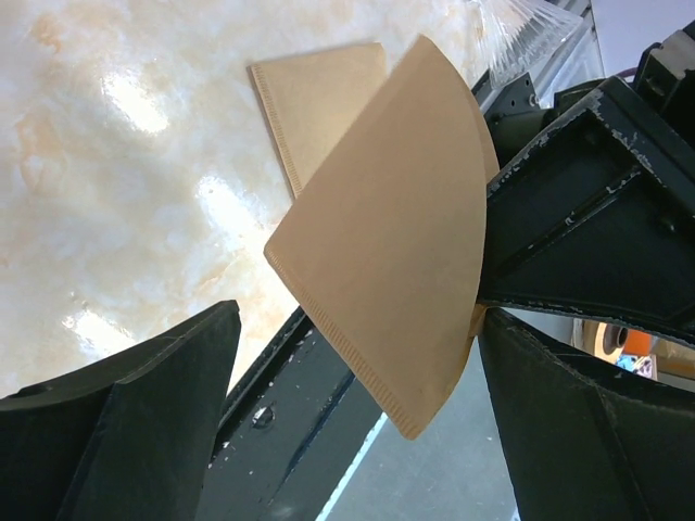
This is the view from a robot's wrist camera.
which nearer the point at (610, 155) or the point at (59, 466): The point at (59, 466).
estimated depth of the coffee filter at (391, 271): 5.8 in.
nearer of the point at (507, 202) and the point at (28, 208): The point at (507, 202).
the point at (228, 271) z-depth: 10.7 in.
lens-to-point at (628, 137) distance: 4.1 in.
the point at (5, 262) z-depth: 7.7 in.
